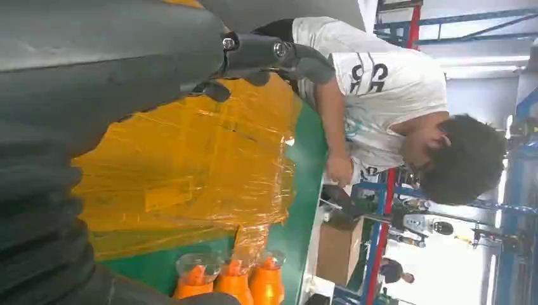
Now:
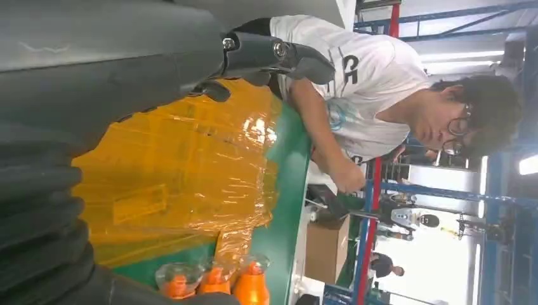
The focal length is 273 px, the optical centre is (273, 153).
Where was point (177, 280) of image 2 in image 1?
[196, 271]
